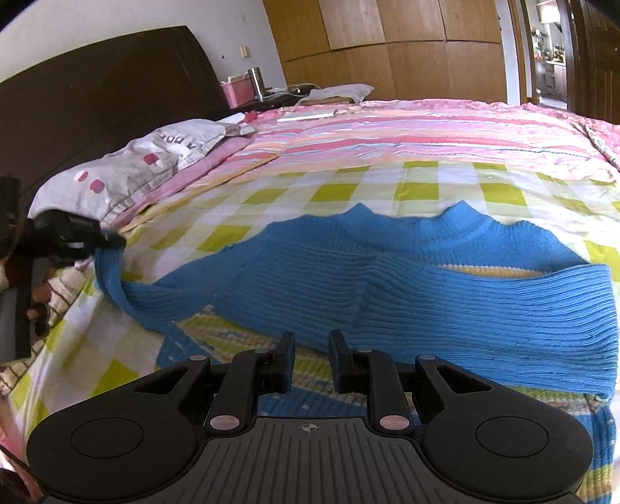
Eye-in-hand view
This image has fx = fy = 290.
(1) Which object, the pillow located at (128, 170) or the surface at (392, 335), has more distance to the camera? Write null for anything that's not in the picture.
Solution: The pillow located at (128, 170).
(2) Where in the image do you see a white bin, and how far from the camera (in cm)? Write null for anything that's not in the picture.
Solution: null
